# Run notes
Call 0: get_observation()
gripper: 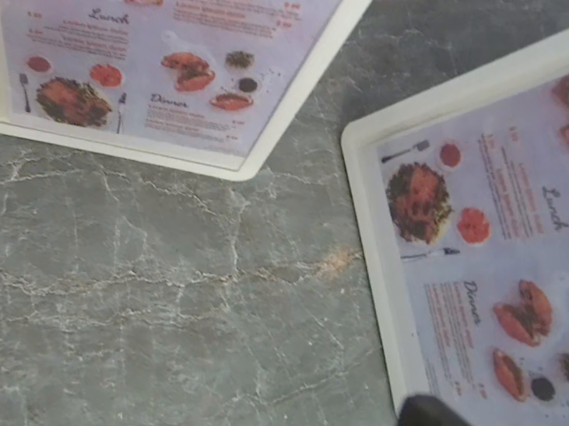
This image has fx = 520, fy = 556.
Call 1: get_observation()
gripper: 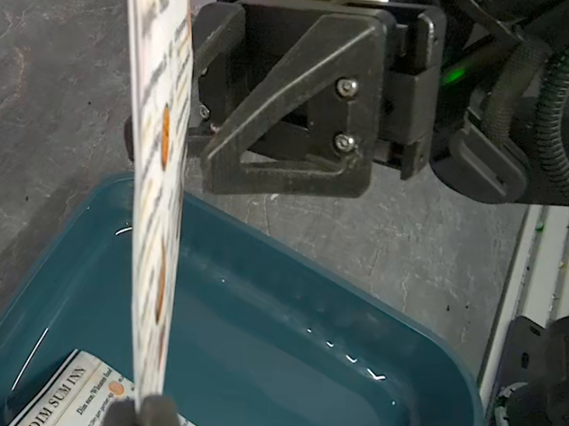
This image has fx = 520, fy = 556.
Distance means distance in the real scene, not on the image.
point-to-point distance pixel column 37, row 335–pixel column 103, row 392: 77 mm.
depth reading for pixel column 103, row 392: 427 mm.
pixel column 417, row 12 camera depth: 207 mm.
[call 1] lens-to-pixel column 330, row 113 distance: 197 mm.
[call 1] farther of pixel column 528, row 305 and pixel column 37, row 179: Pixel column 528, row 305.
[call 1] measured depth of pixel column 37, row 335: 440 mm.
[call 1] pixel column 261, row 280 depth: 529 mm.
